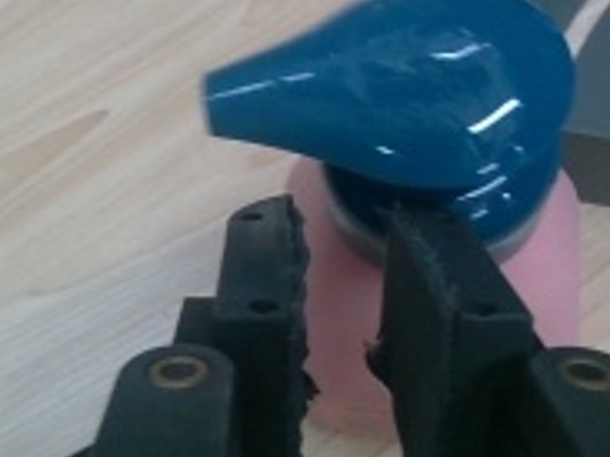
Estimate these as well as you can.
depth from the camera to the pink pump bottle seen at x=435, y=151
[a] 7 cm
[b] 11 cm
[b]
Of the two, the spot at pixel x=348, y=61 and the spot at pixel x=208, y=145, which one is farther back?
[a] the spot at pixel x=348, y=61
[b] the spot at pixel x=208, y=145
[b]
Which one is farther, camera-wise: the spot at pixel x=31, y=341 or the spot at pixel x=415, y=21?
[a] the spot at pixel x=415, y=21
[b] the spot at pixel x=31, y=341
[b]
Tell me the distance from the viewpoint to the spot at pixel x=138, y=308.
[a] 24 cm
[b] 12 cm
[a]
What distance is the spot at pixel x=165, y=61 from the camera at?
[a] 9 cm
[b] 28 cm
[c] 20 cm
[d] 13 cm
[b]
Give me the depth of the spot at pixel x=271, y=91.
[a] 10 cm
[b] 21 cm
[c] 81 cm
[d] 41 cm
[a]
